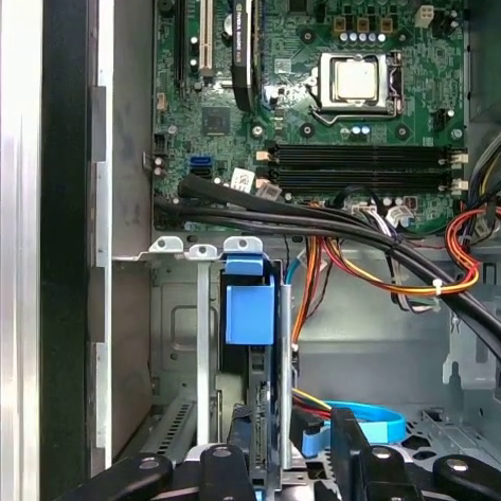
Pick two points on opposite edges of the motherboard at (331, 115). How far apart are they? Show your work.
Physical size ≈ 24.6 cm
Edge pixels: (154, 115), (464, 115)
Apparent size = 464 - 154 = 310 px
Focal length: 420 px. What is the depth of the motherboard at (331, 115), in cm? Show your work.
Distance from the camera = focal length · physical size / apparent size = 420 · 24.6 / 310 = 33.3 cm
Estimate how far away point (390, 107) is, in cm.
32.8
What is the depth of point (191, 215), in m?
0.276
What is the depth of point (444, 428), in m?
0.312
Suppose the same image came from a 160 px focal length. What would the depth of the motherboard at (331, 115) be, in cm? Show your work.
Distance from the camera = focal length · physical size / apparent size = 160 · 24.6 / 310 = 12.7 cm
